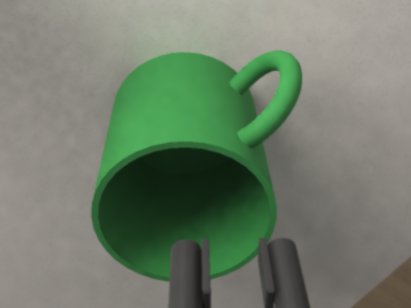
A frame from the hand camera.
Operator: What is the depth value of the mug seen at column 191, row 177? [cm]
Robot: 33.5
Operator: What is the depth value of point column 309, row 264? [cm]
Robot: 39.2
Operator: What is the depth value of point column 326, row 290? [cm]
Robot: 40.8
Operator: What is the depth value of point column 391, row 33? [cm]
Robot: 29.2
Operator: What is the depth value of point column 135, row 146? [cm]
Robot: 22.9
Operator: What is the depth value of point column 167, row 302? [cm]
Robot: 41.0
